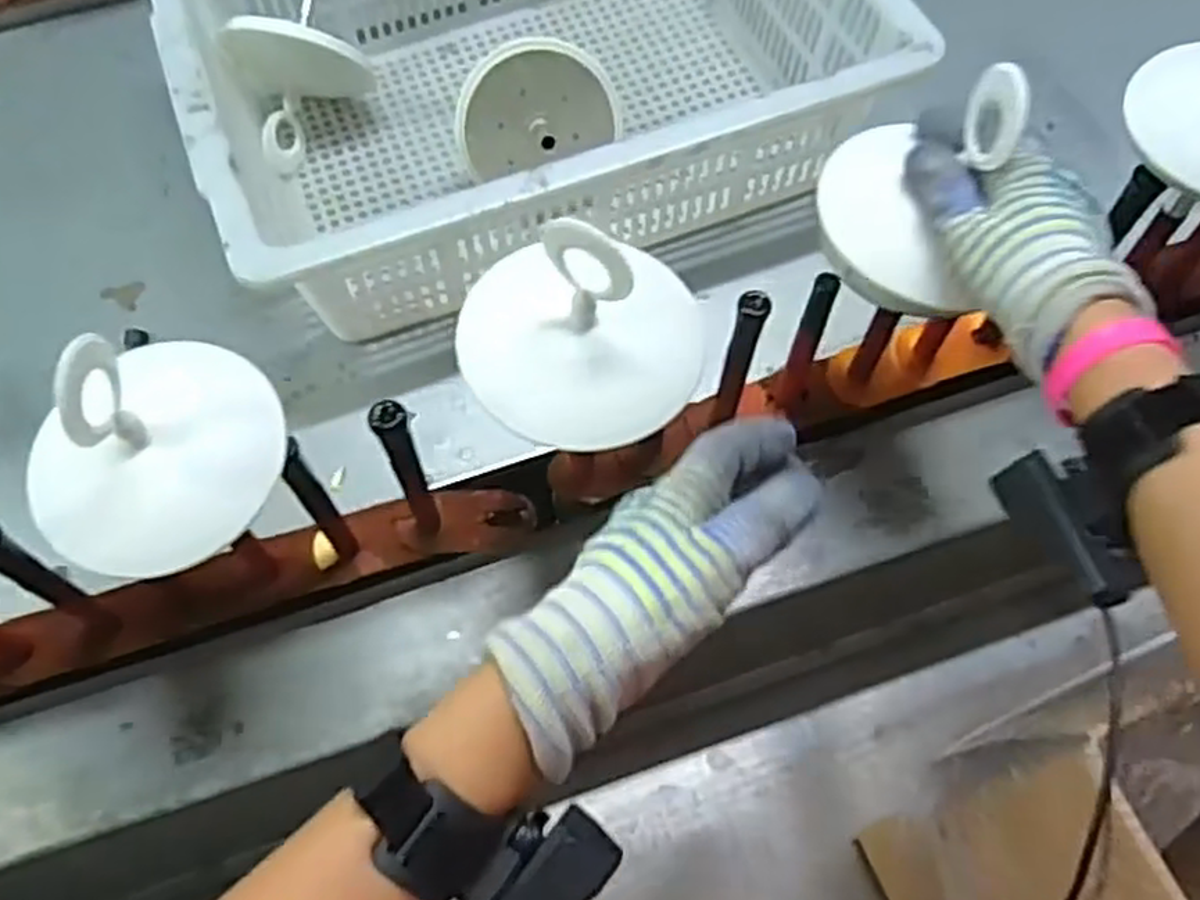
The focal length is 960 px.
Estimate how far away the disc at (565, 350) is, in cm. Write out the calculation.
Edges: (455, 339), (706, 339)
Actual span ≈ 12.1 cm
Span in the image = 706 - 455 = 251 px
Distance = focal length · actual span / span in the image = 960 · 12.1 / 251 = 46.3 cm
